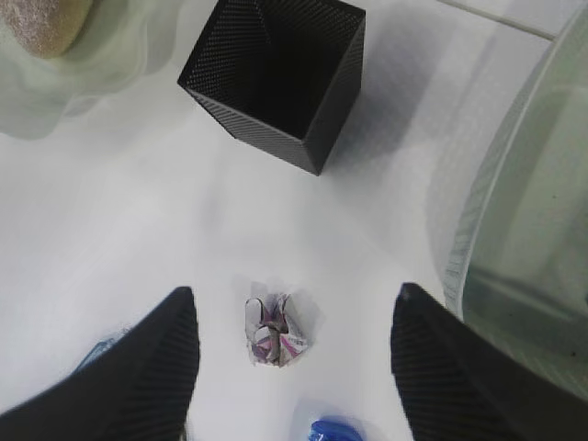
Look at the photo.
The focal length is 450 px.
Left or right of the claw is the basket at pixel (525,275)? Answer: Pretty sure it's right.
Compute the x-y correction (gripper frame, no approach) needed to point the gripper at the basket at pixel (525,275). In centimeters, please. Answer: You'd move 15.4 centimetres to the right and 9.1 centimetres down.
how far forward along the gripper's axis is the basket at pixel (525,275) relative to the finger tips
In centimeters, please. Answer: 14.5 centimetres more.
